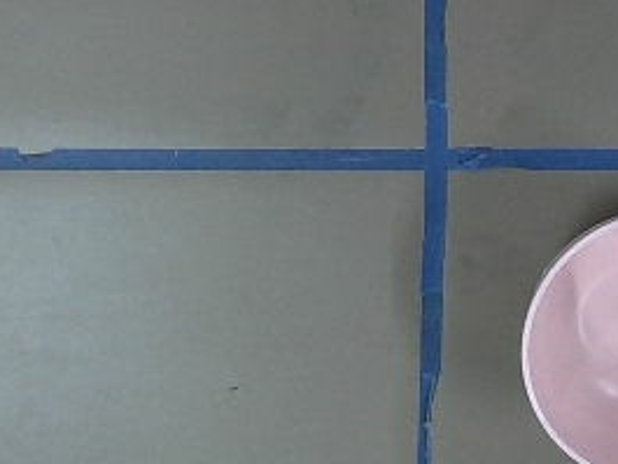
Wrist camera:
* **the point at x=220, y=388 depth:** 0.514 meters
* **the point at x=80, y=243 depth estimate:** 0.503 meters
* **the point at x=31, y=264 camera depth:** 0.506 meters
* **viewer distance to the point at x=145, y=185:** 0.496 meters
